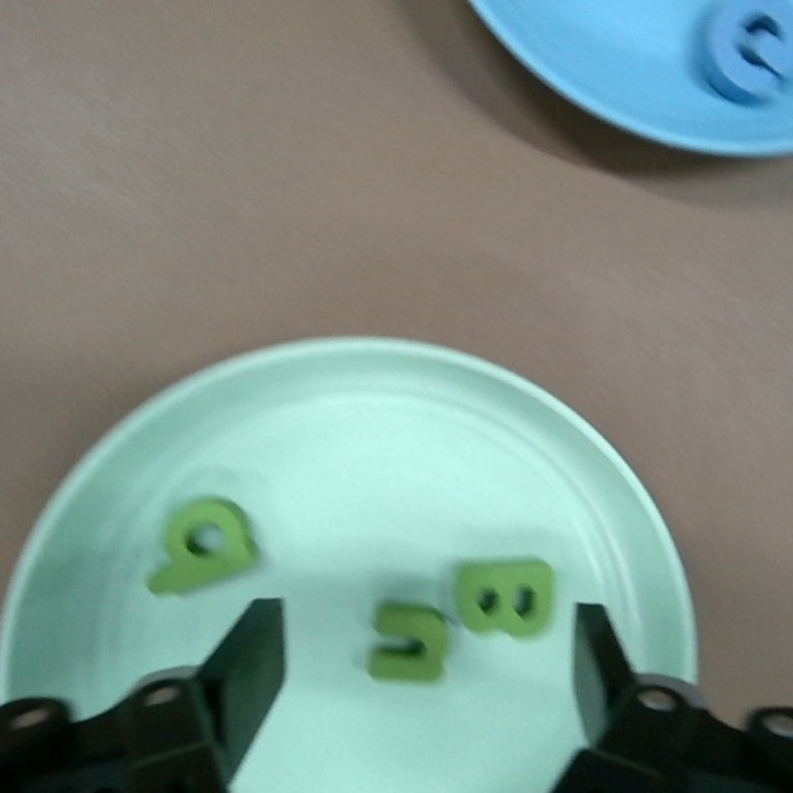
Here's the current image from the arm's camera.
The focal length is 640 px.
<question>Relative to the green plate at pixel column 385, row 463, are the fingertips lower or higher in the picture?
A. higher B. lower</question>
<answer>B. lower</answer>
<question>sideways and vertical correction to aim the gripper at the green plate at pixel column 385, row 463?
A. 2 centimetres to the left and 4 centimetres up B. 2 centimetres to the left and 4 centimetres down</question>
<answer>A. 2 centimetres to the left and 4 centimetres up</answer>
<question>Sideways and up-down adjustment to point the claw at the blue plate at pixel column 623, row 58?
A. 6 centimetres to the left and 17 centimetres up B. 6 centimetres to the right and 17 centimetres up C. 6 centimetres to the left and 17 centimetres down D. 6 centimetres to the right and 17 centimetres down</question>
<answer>B. 6 centimetres to the right and 17 centimetres up</answer>
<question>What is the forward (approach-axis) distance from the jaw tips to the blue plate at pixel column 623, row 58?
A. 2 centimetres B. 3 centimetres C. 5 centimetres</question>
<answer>C. 5 centimetres</answer>
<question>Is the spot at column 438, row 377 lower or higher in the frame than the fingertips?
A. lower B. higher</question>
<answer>B. higher</answer>
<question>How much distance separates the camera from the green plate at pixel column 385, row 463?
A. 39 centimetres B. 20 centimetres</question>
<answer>B. 20 centimetres</answer>
